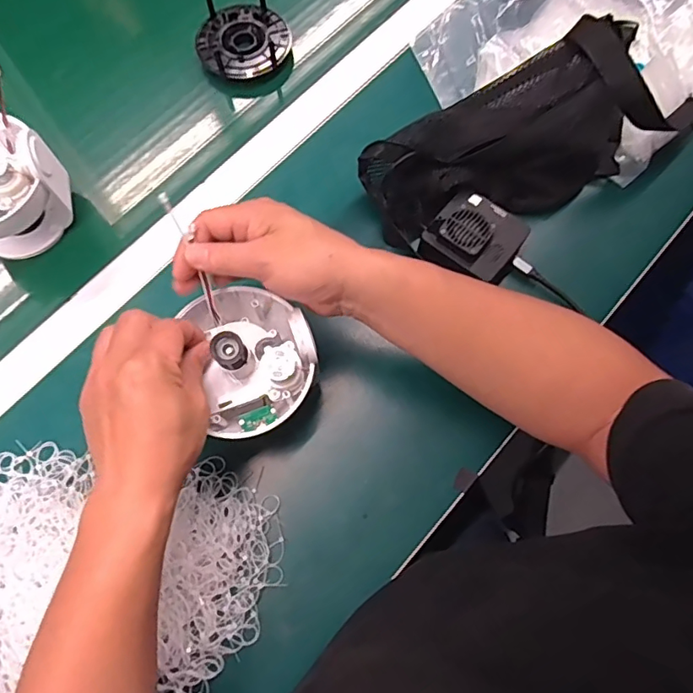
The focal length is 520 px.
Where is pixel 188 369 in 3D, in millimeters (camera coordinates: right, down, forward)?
(-113, 16, 365)

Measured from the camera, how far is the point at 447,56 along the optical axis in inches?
21.65

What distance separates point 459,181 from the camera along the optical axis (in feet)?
1.567

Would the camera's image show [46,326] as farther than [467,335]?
Yes

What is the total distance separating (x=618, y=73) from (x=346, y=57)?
0.281 metres

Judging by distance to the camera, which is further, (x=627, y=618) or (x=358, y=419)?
(x=358, y=419)

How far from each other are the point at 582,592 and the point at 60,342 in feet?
1.550

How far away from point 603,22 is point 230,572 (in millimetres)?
553

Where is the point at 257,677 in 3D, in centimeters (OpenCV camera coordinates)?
(-7.0, 26.0, 39.8)

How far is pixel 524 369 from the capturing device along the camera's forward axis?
0.374 metres

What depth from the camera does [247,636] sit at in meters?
0.402

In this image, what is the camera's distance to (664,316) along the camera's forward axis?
1.007m

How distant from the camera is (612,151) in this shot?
1.679 feet

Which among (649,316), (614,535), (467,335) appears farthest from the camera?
(649,316)

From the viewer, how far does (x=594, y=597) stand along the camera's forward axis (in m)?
0.261

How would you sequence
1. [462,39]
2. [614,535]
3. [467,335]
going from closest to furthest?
[614,535], [467,335], [462,39]

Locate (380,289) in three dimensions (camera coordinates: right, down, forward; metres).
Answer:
(0.022, -0.038, 0.350)

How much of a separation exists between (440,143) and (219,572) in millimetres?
409

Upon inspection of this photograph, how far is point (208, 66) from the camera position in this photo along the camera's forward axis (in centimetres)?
56.4

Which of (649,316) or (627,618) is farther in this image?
(649,316)

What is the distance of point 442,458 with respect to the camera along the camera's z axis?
447 millimetres

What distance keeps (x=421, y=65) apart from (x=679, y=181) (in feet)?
0.929

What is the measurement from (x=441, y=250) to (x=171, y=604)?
368 mm
